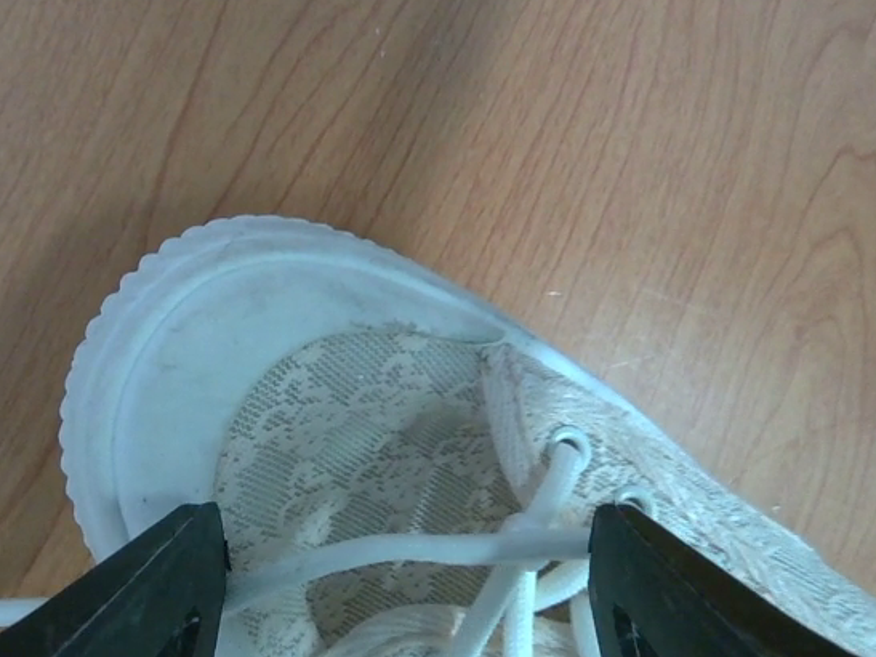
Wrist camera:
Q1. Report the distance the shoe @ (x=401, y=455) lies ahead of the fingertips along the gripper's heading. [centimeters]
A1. about 2.4 cm

